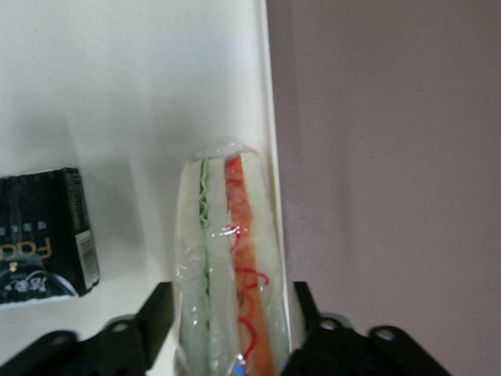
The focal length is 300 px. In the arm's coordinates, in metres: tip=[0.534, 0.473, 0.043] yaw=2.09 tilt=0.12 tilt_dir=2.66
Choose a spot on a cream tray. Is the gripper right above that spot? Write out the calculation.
Cream tray: pixel (118, 94)
Going straight down, the gripper lands at: (234, 292)
Offset right in the image ≈ -0.069 m
Offset up in the image ≈ 0.111 m
Image right, in the arm's axes = (cos(yaw), sin(yaw)) = (cos(2.09), sin(2.09)) = (-0.496, 0.868)
Image up, in the arm's axes = (-sin(yaw), cos(yaw)) = (-0.868, -0.496)
Move = offset right × image right + offset up × image up = -0.069 × (-0.496, 0.868) + 0.111 × (-0.868, -0.496) = (-0.062, -0.115) m
New position = tip + move = (0.534, 0.473) + (-0.062, -0.115) = (0.472, 0.358) m
Distance to move = √((-0.062)² + (-0.115)²) = 0.131 m
Lined up (within 0.02 m)? 0.131 ≥ 0.02, so no
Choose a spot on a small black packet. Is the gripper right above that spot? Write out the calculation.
Small black packet: pixel (44, 234)
Going straight down, the gripper lands at: (234, 292)
Offset right in the image ≈ -0.100 m
Offset up in the image ≈ 0.030 m
Image right, in the arm's axes = (cos(yaw), sin(yaw)) = (cos(2.09), sin(2.09)) = (-0.496, 0.868)
Image up, in the arm's axes = (-sin(yaw), cos(yaw)) = (-0.868, -0.496)
Move = offset right × image right + offset up × image up = -0.100 × (-0.496, 0.868) + 0.030 × (-0.868, -0.496) = (0.024, -0.102) m
New position = tip + move = (0.534, 0.473) + (0.024, -0.102) = (0.558, 0.371) m
Distance to move = √(0.024² + (-0.102)²) = 0.105 m
Lined up (within 0.02 m)? 0.105 ≥ 0.02, so no
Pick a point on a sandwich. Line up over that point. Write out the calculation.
Sandwich: pixel (232, 258)
Going straight down, the gripper lands at: (234, 292)
Offset right in the image ≈ -0.001 m
Offset up in the image ≈ 0.018 m
Image right, in the arm's axes = (cos(yaw), sin(yaw)) = (cos(2.09), sin(2.09)) = (-0.496, 0.868)
Image up, in the arm's axes = (-sin(yaw), cos(yaw)) = (-0.868, -0.496)
Move = offset right × image right + offset up × image up = -0.001 × (-0.496, 0.868) + 0.018 × (-0.868, -0.496) = (-0.015, -0.010) m
New position = tip + move = (0.534, 0.473) + (-0.015, -0.010) = (0.519, 0.463) m
Distance to move = √((-0.015)² + (-0.010)²) = 0.018 m
Lined up before moving (within 0.02 m)? 0.018 < 0.02, so yes
